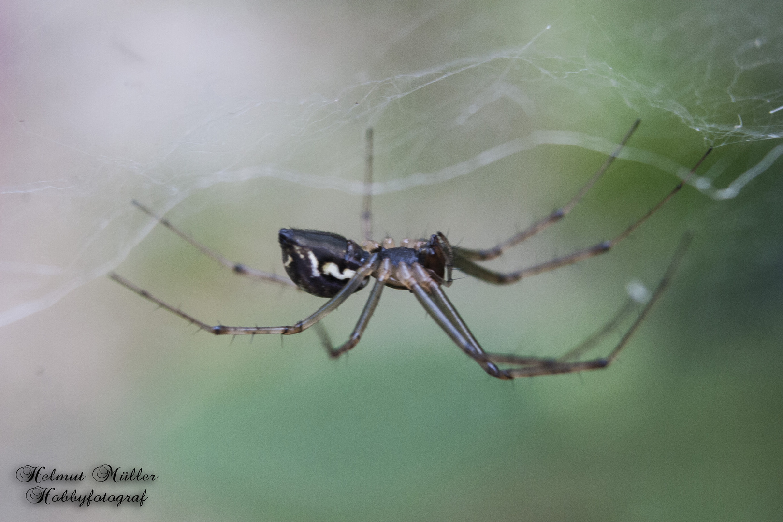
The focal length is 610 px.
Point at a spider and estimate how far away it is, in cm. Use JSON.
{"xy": [424, 279], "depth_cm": 2.0}
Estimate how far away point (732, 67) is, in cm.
2.2
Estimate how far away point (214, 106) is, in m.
0.020
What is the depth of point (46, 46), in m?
0.020
